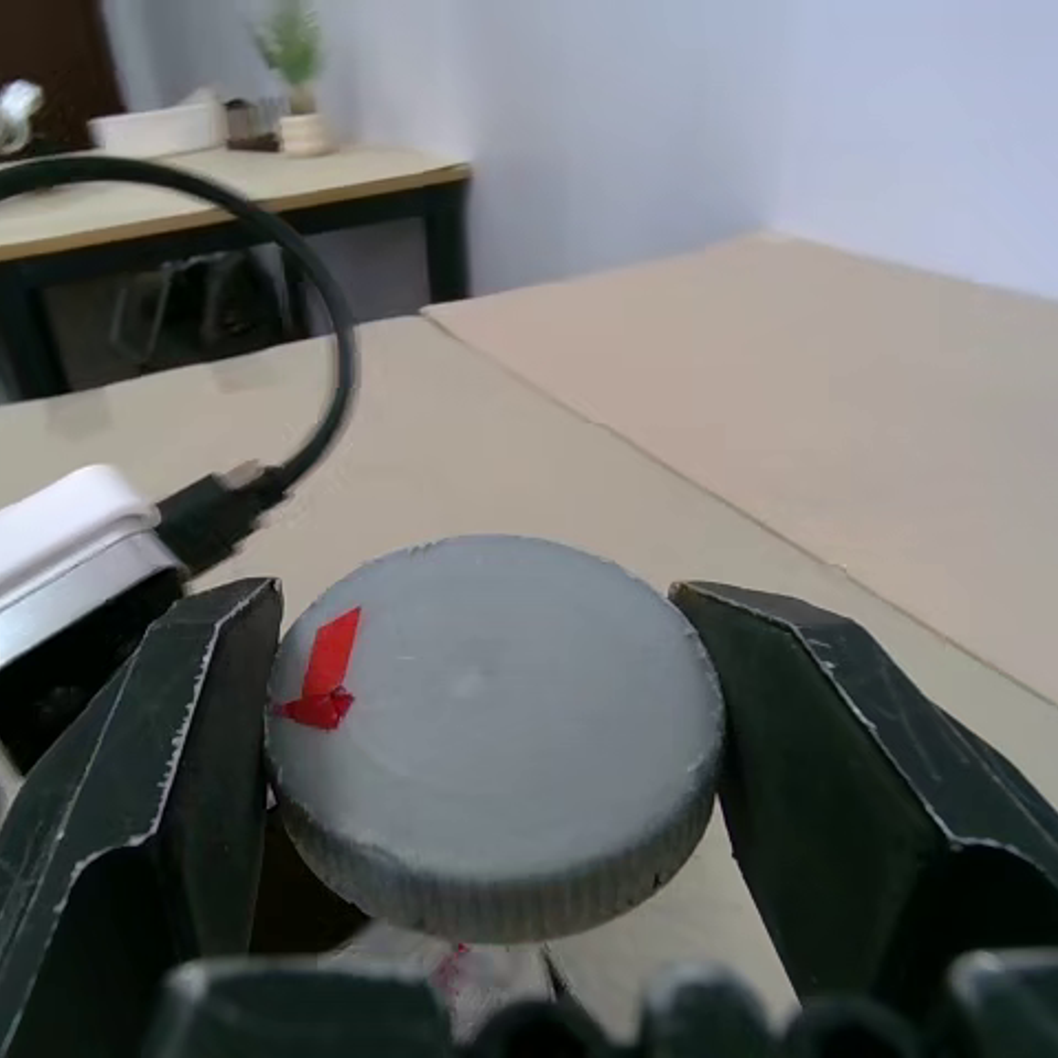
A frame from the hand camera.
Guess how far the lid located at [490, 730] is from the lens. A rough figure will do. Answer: That's 0.08 metres.
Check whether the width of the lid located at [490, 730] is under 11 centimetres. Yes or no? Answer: yes
